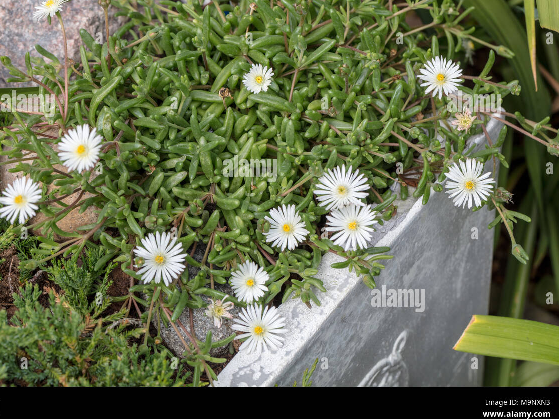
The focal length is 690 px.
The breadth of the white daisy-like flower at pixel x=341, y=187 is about 1.0 inches.
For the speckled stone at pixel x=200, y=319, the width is 2.3 inches.
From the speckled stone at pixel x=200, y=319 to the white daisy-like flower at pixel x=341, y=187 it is 3.9 inches.
